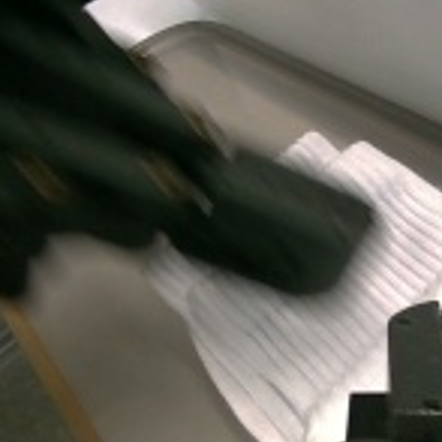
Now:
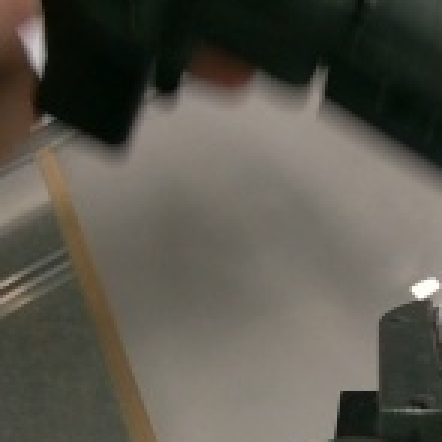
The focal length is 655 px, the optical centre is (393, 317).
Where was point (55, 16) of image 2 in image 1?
moved
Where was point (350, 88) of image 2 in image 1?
moved
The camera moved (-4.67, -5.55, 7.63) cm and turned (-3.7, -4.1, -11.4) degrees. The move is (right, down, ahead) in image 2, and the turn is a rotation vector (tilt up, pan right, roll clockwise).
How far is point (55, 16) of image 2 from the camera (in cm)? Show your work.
Match in image 1: it moved, so can't triangulate
Estimated depth: about 9.2 cm
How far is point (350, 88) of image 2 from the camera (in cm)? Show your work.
Match in image 1: it moved, so can't triangulate
Estimated depth: about 11.7 cm
